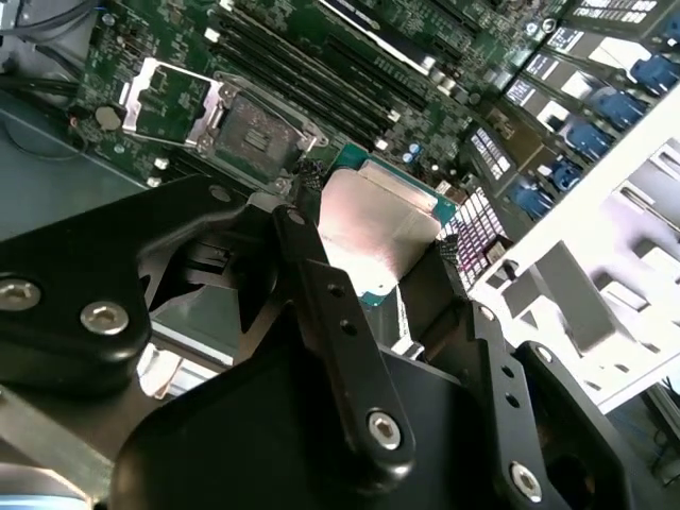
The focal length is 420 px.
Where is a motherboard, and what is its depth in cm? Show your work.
Location: (258, 92)
Edges: (78, 97), (495, 97)
Size in the image = 495 - 78 = 417 px
Real size ≈ 33.5 cm
Distance from the camera = focal length * real size / size in the image = 420 * 33.5 / 417 = 33.7 cm
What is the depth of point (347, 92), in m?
0.327
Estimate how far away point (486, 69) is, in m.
0.313
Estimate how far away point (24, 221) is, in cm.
27.2
